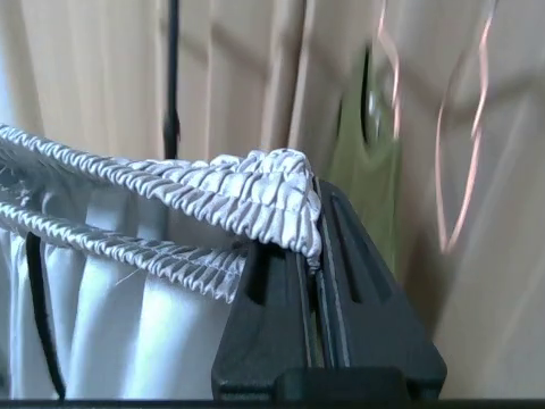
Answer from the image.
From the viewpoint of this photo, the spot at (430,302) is 28.1 in away.
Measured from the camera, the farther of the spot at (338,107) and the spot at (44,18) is the spot at (44,18).
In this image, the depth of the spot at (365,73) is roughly 24.1 in.
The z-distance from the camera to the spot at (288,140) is 29.1 in.
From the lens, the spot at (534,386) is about 25.7 in away.
